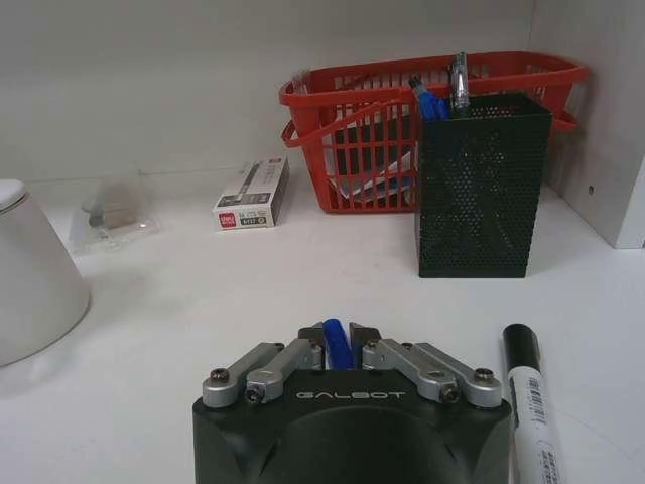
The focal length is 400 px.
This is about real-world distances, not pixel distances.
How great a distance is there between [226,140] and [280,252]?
25.5 centimetres

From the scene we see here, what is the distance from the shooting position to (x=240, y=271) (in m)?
0.312

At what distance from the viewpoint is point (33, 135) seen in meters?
0.550

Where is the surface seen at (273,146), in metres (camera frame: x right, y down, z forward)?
(-0.058, -0.130, 0.518)

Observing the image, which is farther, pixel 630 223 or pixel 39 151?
pixel 39 151

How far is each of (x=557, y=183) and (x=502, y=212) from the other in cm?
17.3

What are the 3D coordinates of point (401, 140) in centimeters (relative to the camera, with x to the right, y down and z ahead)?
(6.9, -8.6, 32.3)

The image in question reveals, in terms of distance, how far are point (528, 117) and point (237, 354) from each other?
21.3 centimetres

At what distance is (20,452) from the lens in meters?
0.192

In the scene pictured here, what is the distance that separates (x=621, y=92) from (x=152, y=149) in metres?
0.514

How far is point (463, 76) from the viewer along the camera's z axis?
272mm

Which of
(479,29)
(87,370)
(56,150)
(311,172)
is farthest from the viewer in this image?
(56,150)

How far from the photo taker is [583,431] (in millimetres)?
172

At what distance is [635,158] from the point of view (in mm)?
260

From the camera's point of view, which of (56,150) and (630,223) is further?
(56,150)

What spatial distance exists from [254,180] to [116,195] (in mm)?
168

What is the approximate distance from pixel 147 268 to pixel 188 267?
1.46 inches

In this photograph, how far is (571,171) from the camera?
0.345 metres

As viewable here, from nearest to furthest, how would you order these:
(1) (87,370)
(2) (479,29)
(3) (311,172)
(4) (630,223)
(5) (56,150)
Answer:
(1) (87,370) < (4) (630,223) < (3) (311,172) < (2) (479,29) < (5) (56,150)

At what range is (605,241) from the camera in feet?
0.969

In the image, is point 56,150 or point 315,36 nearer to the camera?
point 315,36

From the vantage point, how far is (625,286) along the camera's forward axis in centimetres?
24.9

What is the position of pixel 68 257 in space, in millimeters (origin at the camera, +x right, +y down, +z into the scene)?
(-177, 9, 277)
